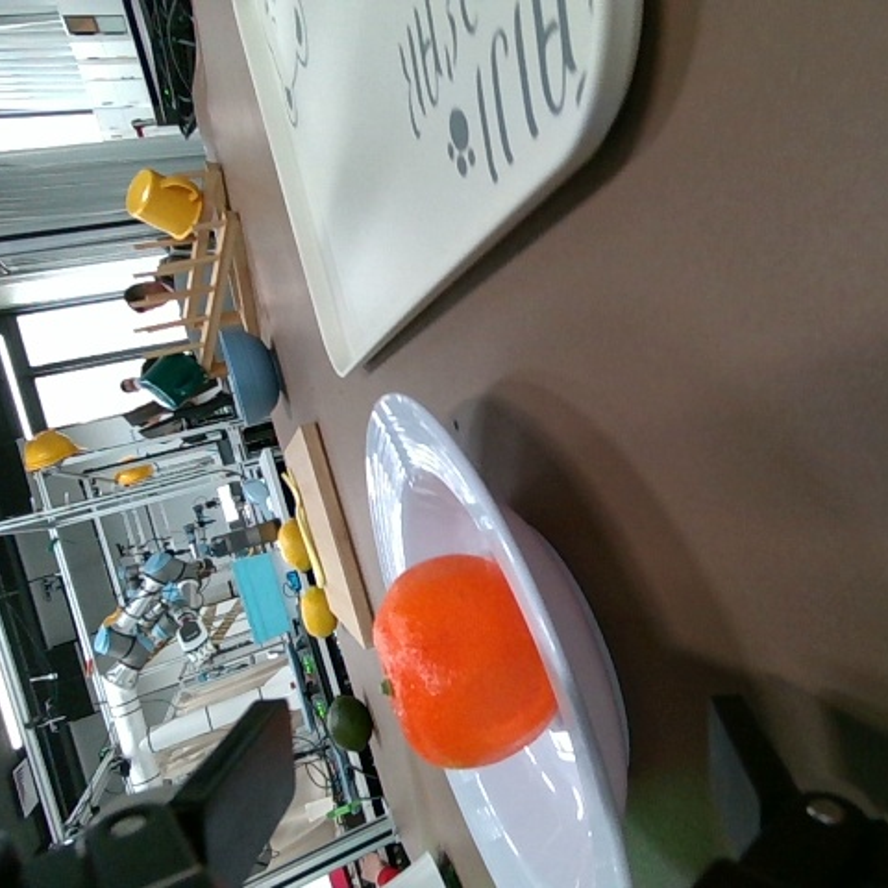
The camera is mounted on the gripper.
From the orange at pixel (459, 657), the jaws are off to the right as seen in the photo.
As the camera sees it, getting the plate at pixel (541, 813) to the orange at pixel (459, 657) takes a move of 2 cm left, 8 cm up and 7 cm back.
